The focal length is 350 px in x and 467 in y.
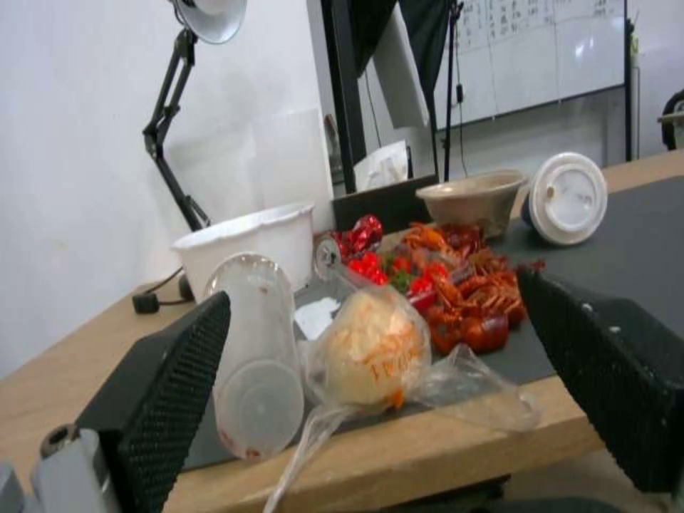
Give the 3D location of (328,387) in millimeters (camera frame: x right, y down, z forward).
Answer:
(-11, 62, 232)

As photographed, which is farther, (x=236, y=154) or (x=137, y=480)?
(x=236, y=154)

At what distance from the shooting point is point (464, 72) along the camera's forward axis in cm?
249.6

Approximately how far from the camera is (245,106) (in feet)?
2.58

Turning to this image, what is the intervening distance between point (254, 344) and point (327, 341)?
50 mm

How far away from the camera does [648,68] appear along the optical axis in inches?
103.05

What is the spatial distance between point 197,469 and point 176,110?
55.9 centimetres

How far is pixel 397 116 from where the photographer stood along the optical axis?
4.961ft

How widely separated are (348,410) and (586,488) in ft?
3.86

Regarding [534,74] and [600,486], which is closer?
[600,486]

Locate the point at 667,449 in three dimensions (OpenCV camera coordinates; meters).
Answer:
(0.061, 0.026, 0.066)

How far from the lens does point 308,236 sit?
0.52 m

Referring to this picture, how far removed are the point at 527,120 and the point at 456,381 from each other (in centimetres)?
322.2

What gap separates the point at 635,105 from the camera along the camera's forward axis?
268.6 centimetres

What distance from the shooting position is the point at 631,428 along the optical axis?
0.07m

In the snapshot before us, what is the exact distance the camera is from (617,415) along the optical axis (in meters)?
0.08

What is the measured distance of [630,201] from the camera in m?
0.54

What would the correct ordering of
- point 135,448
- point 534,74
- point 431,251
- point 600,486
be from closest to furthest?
point 135,448 < point 431,251 < point 600,486 < point 534,74

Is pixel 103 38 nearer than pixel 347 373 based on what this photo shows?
No

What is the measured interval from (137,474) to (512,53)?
2969mm

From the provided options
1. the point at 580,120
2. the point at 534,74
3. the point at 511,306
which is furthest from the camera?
the point at 580,120

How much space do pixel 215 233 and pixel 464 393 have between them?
1.630ft

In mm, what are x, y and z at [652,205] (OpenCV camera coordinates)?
(440, -64, 496)
